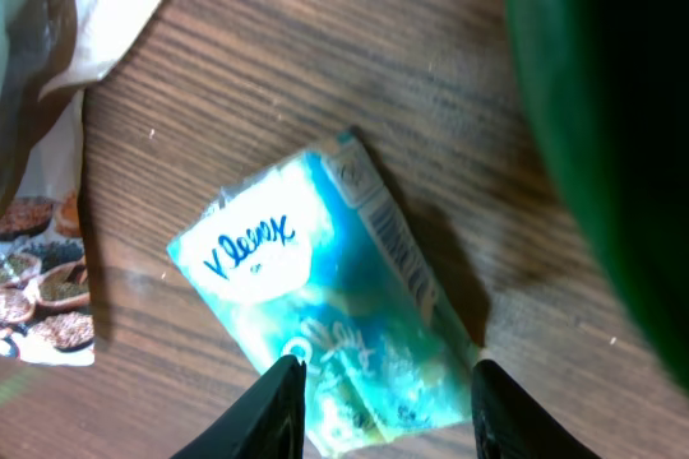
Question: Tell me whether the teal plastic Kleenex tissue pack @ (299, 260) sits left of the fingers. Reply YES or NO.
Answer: YES

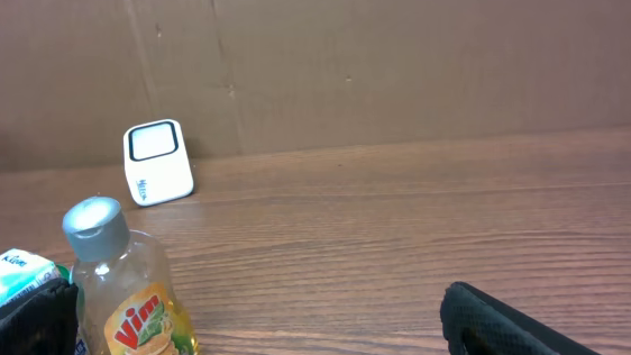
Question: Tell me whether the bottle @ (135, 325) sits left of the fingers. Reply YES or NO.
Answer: YES

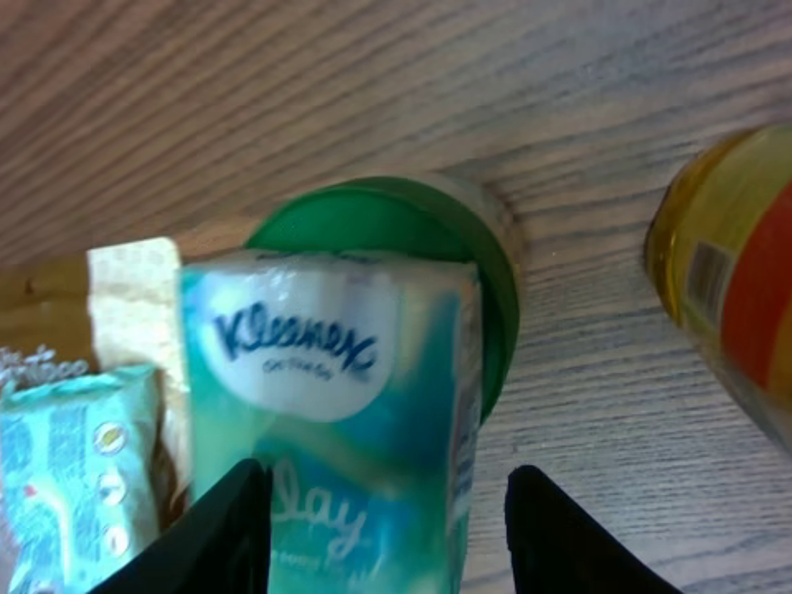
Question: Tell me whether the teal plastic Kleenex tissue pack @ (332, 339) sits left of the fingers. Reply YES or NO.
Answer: YES

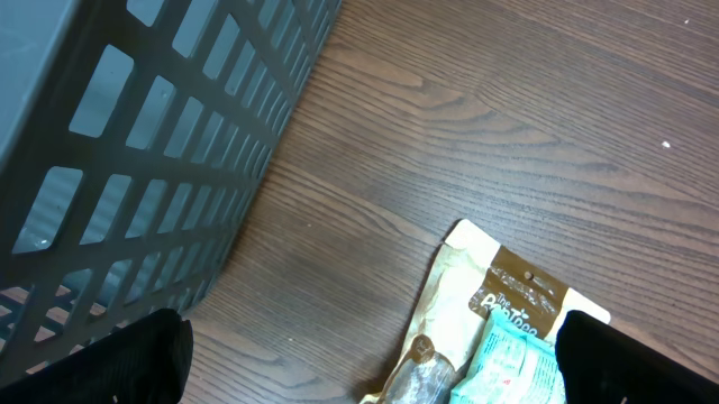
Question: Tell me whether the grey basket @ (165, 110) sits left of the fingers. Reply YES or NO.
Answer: YES

